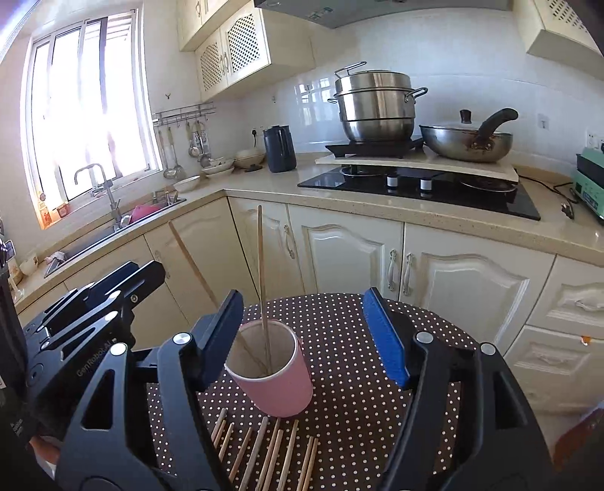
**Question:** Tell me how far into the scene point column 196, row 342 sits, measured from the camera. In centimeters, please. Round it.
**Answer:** Maybe 8cm.

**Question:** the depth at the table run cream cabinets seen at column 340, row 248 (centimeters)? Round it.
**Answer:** The depth is 72cm.

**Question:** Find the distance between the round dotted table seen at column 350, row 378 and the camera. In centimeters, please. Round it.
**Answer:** I'd estimate 26cm.

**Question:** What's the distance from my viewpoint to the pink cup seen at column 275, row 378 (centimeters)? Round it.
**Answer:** Close to 18cm.

